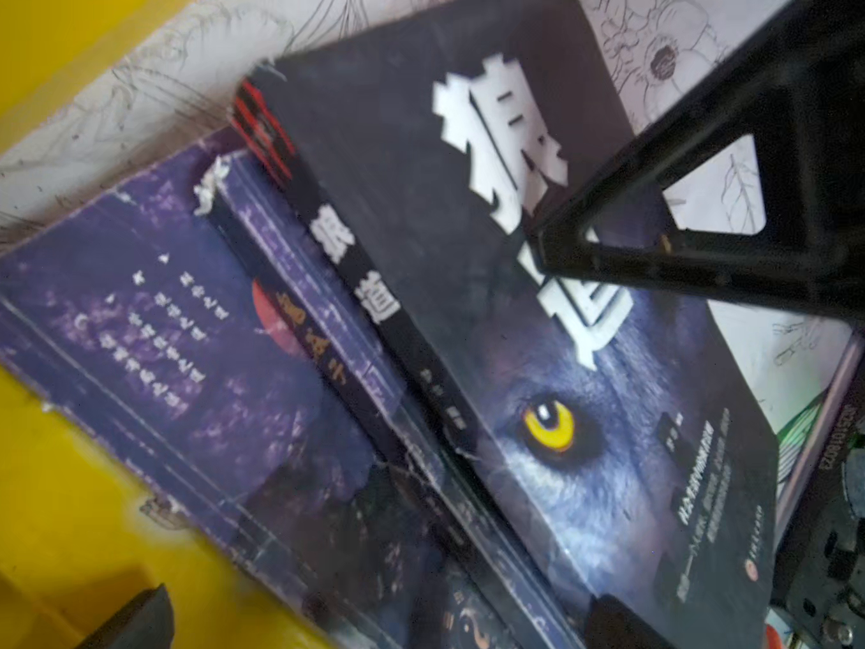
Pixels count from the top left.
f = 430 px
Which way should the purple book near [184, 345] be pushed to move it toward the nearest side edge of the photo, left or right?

left

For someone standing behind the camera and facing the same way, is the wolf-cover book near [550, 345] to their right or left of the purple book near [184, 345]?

right

